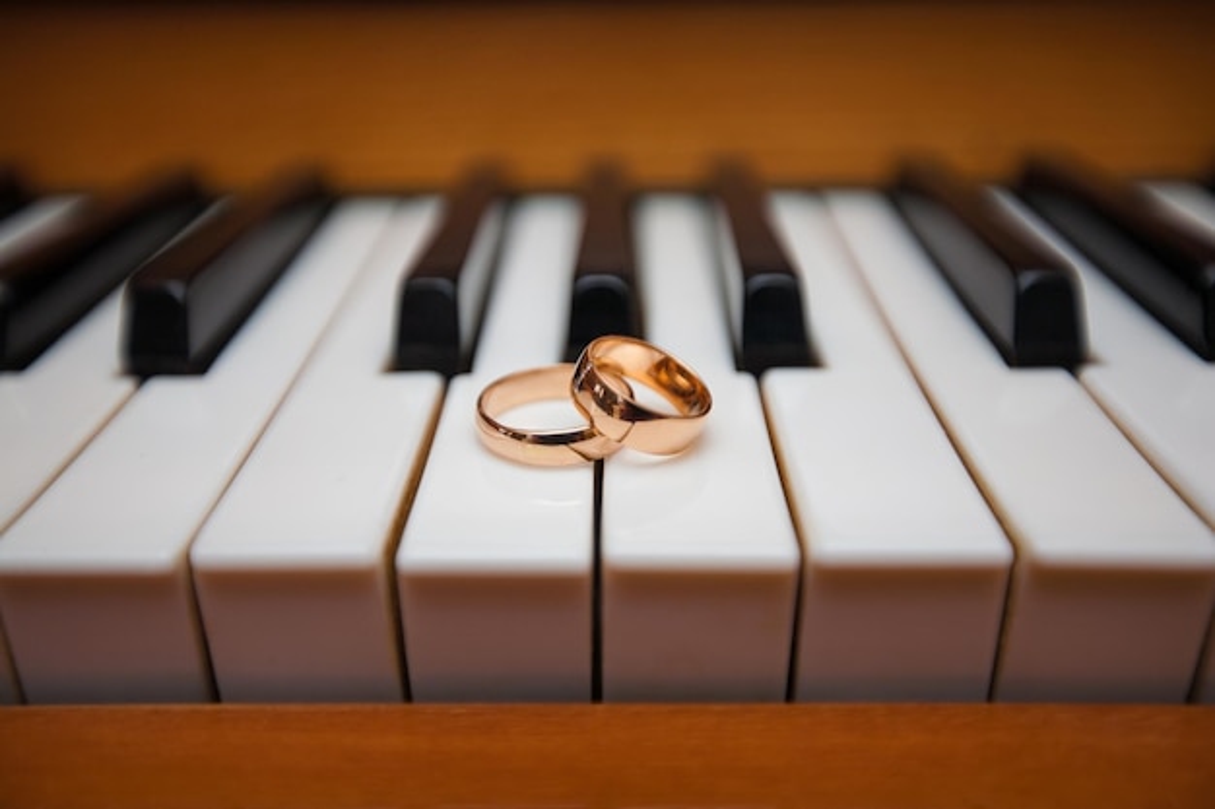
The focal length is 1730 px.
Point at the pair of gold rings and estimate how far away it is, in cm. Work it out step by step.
Location: (598, 406)
Edge pixels: (478, 421), (707, 390)
Apparent size = sqrt((707 - 478)^2 + (421 - 390)^2) = 231 px
True size ≈ 3.4 cm
Distance = focal length * true size / apparent size = 1730 * 3.4 / 231 = 25.5 cm
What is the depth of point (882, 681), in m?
0.24
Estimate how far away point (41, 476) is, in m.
0.25
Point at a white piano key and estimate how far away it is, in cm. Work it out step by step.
Location: (876, 505)
Edge pixels: (802, 194), (922, 699)
Apparent size = sqrt((922 - 802)^2 + (699 - 194)^2) = 519 px
True size ≈ 7.3 cm
Distance = focal length * true size / apparent size = 1730 * 7.3 / 519 = 24.3 cm
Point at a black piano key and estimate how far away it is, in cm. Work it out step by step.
Location: (759, 280)
Edge pixels: (734, 163), (779, 365)
Apparent size = sqrt((779 - 734)^2 + (365 - 163)^2) = 207 px
True size ≈ 3.4 cm
Distance = focal length * true size / apparent size = 1730 * 3.4 / 207 = 28.4 cm
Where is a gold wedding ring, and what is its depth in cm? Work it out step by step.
Location: (538, 437)
Edge pixels: (482, 394), (612, 453)
Apparent size = sqrt((612 - 482)^2 + (453 - 394)^2) = 143 px
True size ≈ 2.1 cm
Distance = focal length * true size / apparent size = 1730 * 2.1 / 143 = 25.4 cm
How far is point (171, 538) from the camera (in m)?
0.24
